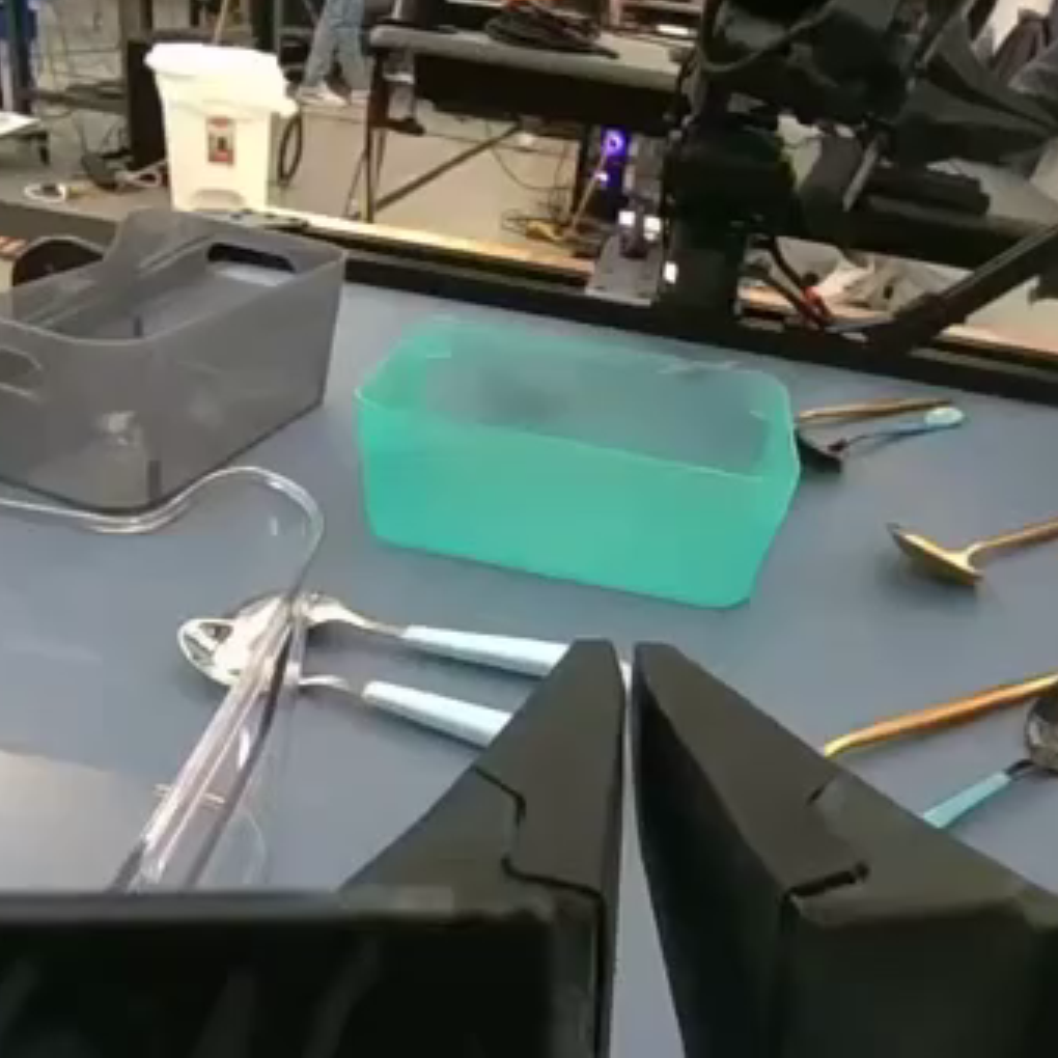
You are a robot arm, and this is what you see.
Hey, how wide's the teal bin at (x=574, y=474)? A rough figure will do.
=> 7 in
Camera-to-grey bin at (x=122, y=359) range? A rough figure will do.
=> 16 in
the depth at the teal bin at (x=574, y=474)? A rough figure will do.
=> 16 in
